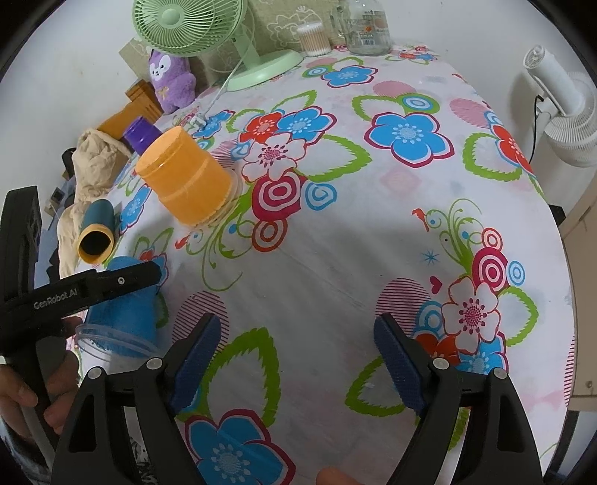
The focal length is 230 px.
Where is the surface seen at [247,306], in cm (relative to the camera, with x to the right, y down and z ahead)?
(-3.3, 3.4, 15.0)

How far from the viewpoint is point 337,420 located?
3.98 inches

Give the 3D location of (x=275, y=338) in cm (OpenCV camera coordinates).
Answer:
(-1.3, 5.1, 13.4)

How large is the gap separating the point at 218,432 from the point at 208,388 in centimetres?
3.4

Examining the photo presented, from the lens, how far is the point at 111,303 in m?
0.129

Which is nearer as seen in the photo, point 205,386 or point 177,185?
point 205,386

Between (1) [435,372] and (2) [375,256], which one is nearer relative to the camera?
(1) [435,372]

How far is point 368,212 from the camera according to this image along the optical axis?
14.9 cm

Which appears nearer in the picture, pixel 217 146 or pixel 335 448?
pixel 335 448

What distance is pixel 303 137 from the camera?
0.207m

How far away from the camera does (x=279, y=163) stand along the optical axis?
20.1cm

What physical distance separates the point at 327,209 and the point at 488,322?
5.18 inches

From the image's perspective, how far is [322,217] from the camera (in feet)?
0.522

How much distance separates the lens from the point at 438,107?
0.173 metres

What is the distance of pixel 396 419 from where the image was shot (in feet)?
0.297

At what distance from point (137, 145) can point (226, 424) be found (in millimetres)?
457

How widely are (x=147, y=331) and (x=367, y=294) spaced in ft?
0.531

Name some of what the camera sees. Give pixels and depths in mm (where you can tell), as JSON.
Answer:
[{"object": "cotton swab jar", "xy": [313, 37]}, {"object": "green desk fan", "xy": [209, 33]}, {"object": "white fan", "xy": [560, 108]}, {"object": "purple plush", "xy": [170, 80], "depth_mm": 372}, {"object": "purple cup", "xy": [141, 135], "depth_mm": 313}, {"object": "orange cup", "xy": [186, 175], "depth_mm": 155}]
